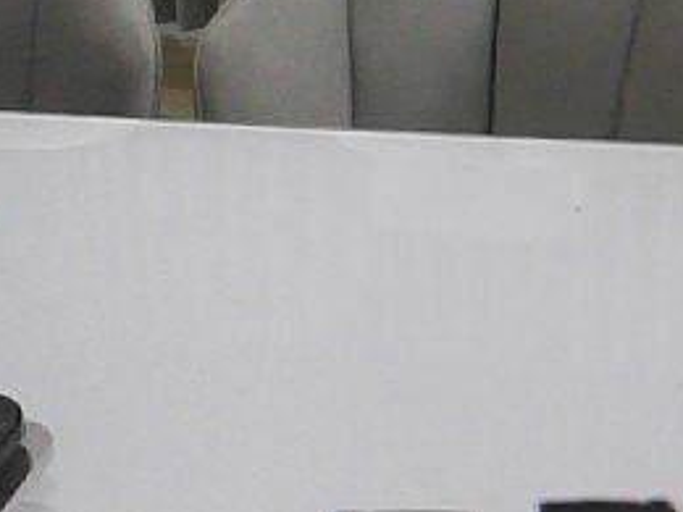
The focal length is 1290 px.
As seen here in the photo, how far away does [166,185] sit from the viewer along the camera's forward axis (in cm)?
79.4

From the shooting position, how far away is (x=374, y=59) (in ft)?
3.788

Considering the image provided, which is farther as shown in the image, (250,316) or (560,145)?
(560,145)

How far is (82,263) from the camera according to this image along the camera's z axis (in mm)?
685

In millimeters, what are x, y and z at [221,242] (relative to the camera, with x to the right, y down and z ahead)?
(-64, -7, 710)

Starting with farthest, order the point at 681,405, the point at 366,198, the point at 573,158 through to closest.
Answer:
the point at 573,158, the point at 366,198, the point at 681,405

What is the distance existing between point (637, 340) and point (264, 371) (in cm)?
17.4

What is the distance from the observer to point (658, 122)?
1.068 meters

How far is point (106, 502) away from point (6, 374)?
118 millimetres

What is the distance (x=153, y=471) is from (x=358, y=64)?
70.7 centimetres

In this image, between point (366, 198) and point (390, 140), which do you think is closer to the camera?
point (366, 198)

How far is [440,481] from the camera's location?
19.20 inches

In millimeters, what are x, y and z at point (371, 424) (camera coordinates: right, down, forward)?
(12, 69, 530)

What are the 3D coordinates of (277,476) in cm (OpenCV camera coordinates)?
(-2.4, 8.3, 49.4)

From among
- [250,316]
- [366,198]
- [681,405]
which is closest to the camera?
[681,405]

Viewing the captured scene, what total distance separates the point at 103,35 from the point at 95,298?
1.675 ft

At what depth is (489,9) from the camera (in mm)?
1160

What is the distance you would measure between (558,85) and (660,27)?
110mm

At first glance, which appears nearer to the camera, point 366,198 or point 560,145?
point 366,198

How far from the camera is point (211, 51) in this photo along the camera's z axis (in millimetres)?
1096

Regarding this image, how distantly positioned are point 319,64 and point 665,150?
1.259ft

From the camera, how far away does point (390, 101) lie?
116.1cm

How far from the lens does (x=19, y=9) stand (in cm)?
117.6
